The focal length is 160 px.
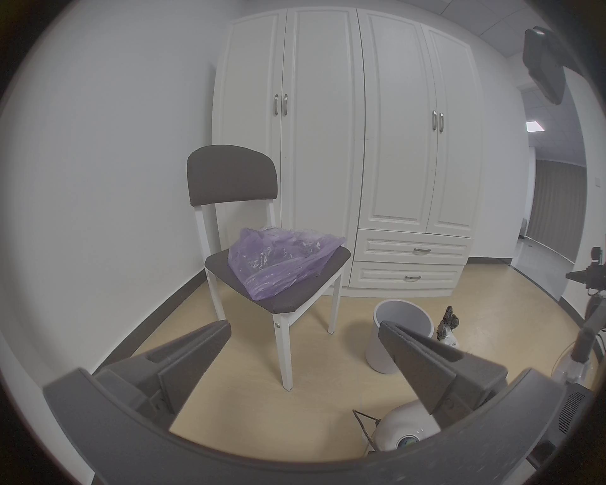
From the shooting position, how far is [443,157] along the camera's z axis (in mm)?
617

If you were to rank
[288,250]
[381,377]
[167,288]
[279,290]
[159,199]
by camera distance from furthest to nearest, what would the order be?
[167,288] > [159,199] > [381,377] > [288,250] > [279,290]

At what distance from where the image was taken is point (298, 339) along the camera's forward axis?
0.688 metres

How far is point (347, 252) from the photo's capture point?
56.7 centimetres

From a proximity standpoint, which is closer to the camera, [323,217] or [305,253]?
[305,253]

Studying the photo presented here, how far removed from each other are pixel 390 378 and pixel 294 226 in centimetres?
82.0

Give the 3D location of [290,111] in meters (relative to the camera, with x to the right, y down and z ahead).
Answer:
(-0.057, -0.628, 0.650)

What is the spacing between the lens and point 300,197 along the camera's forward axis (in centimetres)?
79.8

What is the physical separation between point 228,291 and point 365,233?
91.3cm

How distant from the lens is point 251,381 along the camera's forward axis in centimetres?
48.0

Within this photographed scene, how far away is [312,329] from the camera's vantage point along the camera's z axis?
74.8cm

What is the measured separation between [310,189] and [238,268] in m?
0.569

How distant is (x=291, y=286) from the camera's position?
0.346m

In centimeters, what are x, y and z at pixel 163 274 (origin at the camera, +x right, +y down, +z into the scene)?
(-75.5, 16.9, 71.5)

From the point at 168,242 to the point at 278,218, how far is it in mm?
636

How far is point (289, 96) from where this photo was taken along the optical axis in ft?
2.040

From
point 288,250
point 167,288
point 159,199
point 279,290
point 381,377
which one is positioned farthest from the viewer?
point 167,288

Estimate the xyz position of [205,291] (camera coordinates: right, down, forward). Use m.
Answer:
(-0.646, 0.324, 0.972)

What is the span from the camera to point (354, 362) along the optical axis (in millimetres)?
569

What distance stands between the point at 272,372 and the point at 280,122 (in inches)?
42.91

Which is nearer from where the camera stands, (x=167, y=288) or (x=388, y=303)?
(x=388, y=303)

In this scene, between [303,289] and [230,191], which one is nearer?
[303,289]

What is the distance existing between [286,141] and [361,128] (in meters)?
0.364
